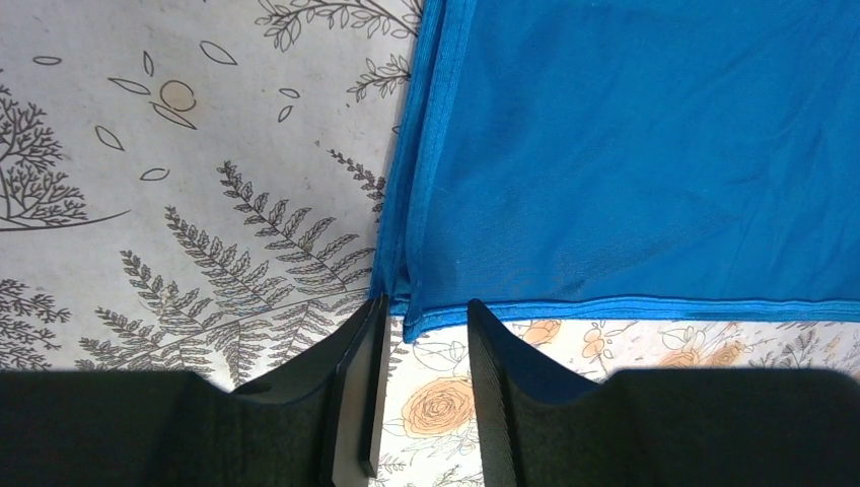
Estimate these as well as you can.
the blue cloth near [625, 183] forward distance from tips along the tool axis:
0.05 meters
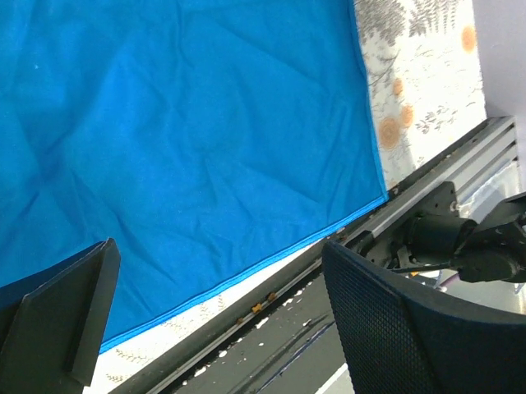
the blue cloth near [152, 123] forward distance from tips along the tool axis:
0.14 meters
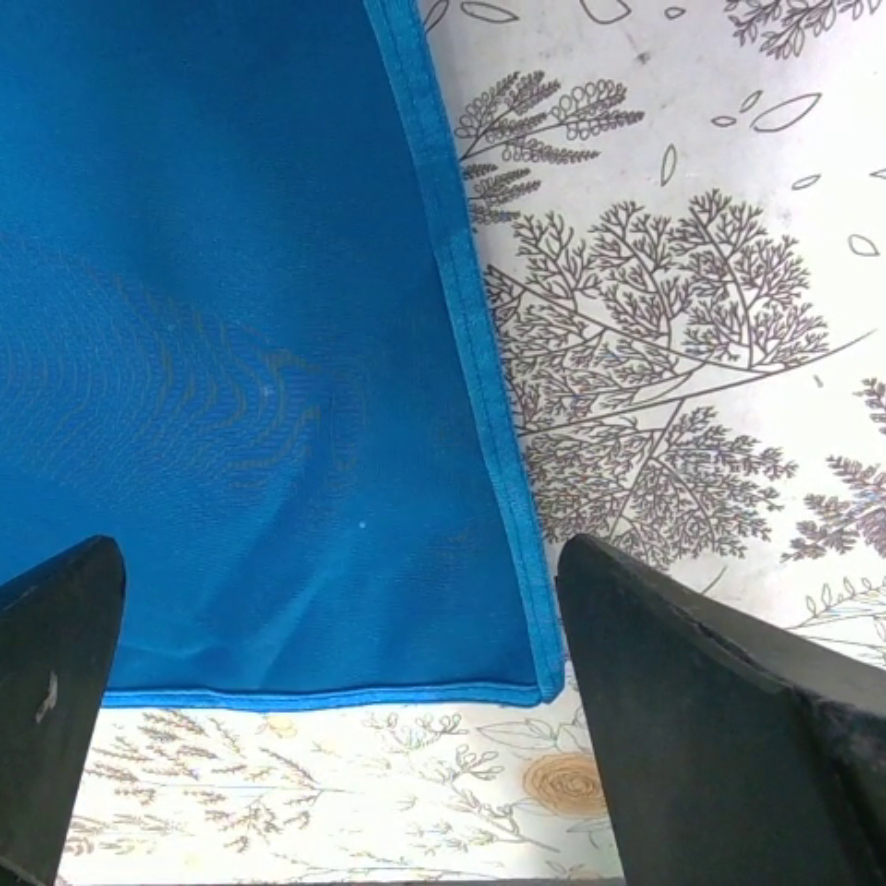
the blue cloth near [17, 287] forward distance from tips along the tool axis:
0.07 meters
